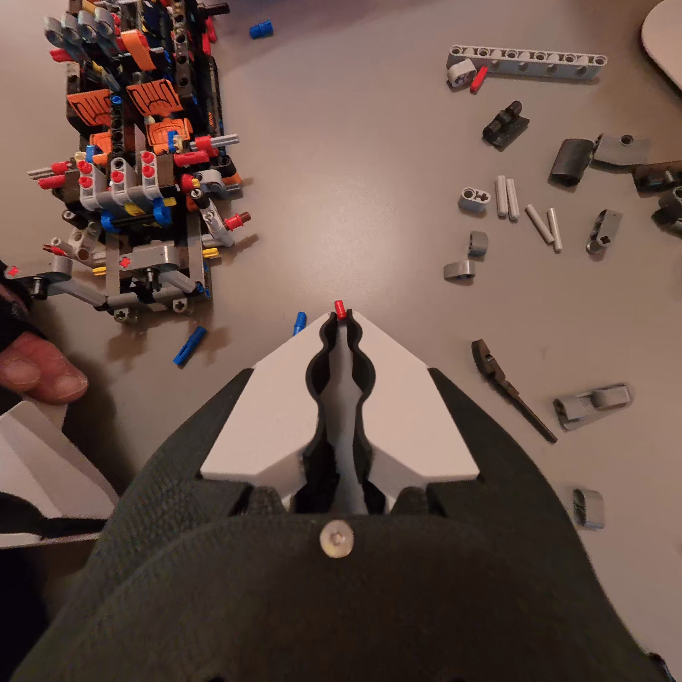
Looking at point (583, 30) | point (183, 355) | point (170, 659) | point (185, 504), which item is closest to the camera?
point (170, 659)

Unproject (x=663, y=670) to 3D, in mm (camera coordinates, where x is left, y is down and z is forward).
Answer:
(-129, 131, 114)

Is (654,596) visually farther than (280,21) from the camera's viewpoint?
No

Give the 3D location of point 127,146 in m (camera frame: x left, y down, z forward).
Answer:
(0.112, -0.102, 0.150)

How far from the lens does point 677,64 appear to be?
16.3 centimetres

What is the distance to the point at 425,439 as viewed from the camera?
0.072 m

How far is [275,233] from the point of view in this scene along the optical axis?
0.171 metres

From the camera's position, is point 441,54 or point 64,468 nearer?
point 64,468

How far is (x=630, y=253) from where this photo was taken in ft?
0.494

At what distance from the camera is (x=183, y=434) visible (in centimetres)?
7.2

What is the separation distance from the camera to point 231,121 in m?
0.187

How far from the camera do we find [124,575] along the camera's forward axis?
0.048 metres

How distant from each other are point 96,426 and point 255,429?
144 mm

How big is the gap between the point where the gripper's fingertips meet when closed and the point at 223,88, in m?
0.179

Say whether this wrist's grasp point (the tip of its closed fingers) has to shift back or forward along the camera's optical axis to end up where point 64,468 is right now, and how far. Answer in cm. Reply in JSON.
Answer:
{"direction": "back", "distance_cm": 4.3}

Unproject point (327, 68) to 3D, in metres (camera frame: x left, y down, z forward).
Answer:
(0.009, -0.179, 0.188)

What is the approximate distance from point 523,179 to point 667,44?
0.116m

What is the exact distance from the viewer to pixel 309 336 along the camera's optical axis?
0.110 m

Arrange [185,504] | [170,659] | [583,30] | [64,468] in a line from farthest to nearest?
[583,30] → [64,468] → [185,504] → [170,659]

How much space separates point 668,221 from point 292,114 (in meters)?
0.221

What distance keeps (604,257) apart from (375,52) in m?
0.189

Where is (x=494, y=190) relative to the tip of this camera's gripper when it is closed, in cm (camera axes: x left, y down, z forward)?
(-8.8, -7.1, 1.1)

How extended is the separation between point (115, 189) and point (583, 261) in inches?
9.66

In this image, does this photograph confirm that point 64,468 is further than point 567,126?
No

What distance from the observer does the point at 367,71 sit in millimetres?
185

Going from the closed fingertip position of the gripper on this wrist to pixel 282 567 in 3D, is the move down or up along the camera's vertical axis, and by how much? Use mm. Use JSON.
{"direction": "down", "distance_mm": 51}
